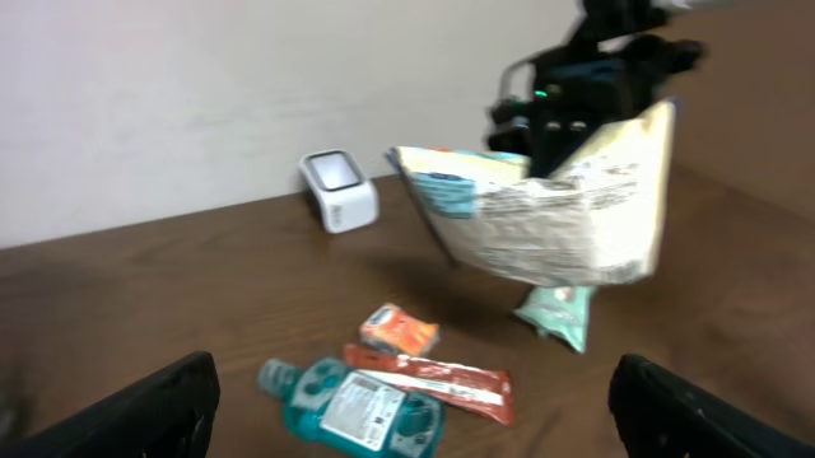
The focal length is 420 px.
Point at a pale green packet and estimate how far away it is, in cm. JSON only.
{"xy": [553, 311], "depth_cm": 48.4}
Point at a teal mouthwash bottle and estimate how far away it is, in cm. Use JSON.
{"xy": [347, 411], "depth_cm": 35.8}
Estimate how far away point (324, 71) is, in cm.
64.8
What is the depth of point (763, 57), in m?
0.768
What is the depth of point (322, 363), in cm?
39.6
